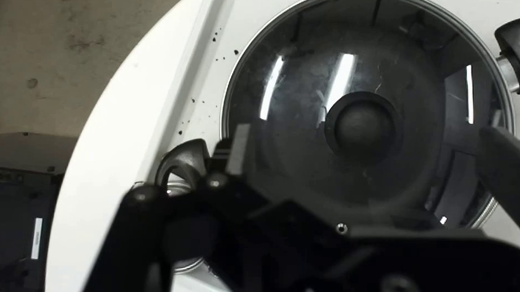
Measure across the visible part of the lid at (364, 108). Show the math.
True size ≈ 24.1 cm
Edges: (223, 112), (501, 106)
Apparent size = √((501 - 223)² + (112 - 106)²) = 278 px
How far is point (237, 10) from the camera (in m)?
0.482
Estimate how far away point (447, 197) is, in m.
0.371
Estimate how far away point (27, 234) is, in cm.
73.3
